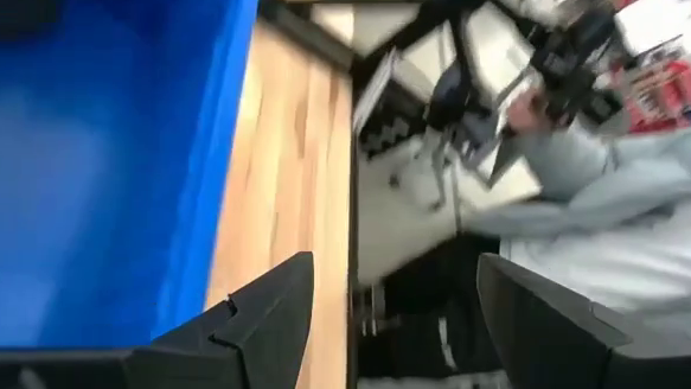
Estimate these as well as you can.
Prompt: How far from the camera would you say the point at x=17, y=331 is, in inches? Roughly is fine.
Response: 12

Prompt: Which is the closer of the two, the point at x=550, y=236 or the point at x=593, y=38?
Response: point at x=593, y=38

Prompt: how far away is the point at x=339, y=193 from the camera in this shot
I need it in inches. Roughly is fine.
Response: 25

